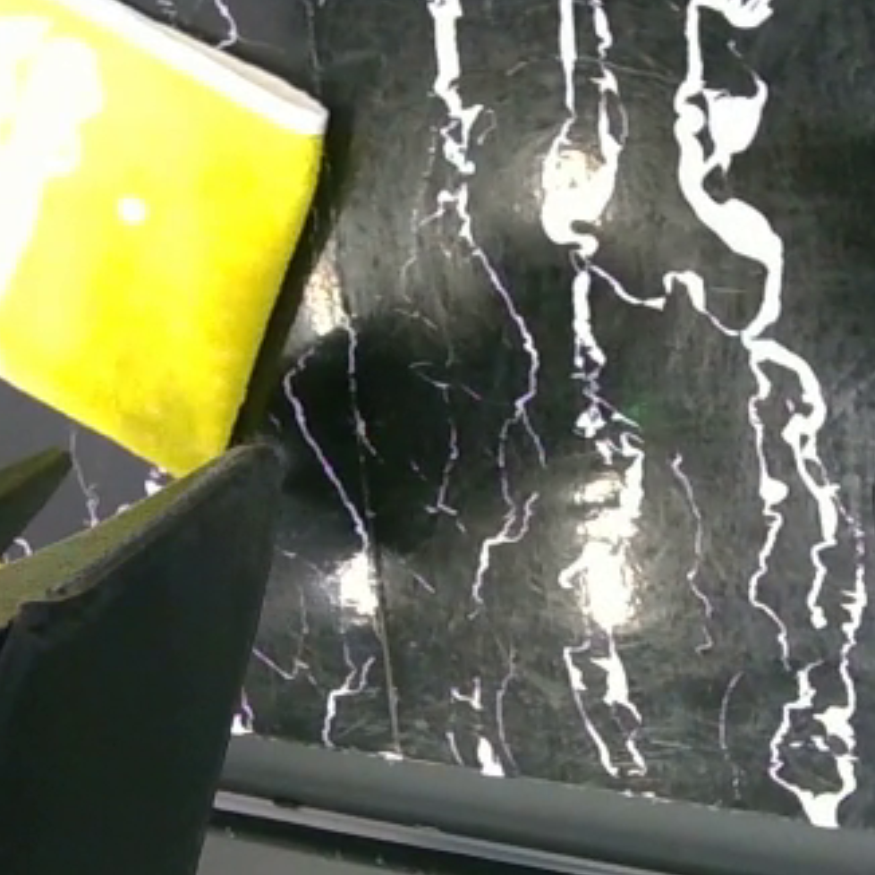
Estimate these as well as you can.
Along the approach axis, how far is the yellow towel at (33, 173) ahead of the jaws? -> 17.1 cm
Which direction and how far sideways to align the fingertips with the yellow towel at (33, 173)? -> Left 17.1 cm
